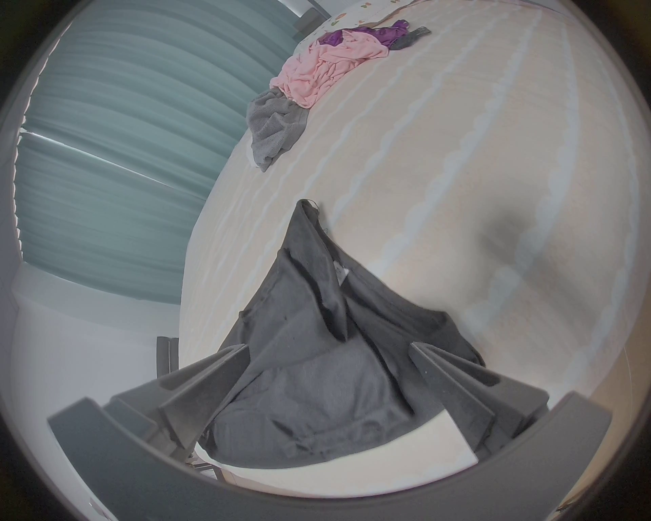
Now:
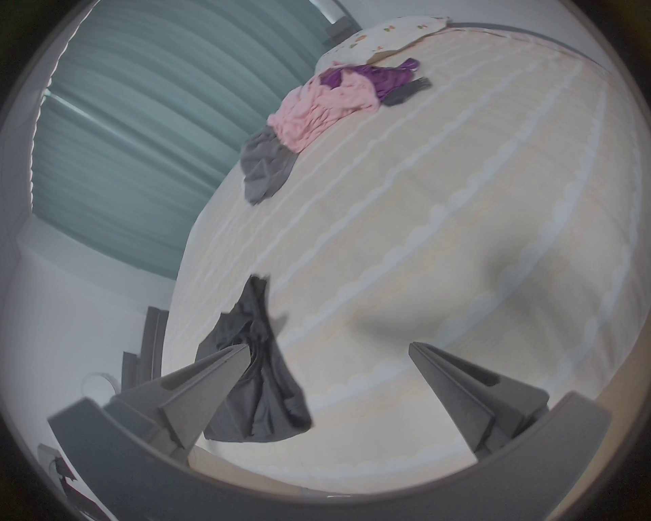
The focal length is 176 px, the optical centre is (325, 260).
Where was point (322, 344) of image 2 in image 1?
[454, 226]
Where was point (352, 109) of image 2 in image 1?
[359, 61]
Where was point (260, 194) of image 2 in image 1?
[276, 149]
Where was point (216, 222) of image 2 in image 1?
[219, 214]
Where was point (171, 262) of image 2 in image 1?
[173, 287]
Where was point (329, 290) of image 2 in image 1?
[428, 168]
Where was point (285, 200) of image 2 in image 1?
[313, 139]
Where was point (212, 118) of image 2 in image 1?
[194, 127]
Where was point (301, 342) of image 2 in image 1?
[415, 244]
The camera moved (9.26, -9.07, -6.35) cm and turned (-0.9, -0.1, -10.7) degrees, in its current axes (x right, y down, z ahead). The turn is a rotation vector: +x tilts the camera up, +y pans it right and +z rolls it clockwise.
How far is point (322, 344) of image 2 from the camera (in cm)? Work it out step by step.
In image 1: (454, 226)
Lens distortion: too large to triangulate
Depth by eye ≈ 16.5 cm
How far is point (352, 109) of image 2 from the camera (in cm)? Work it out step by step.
In image 1: (359, 61)
Lens distortion: too large to triangulate
Depth by eye ≈ 29.5 cm
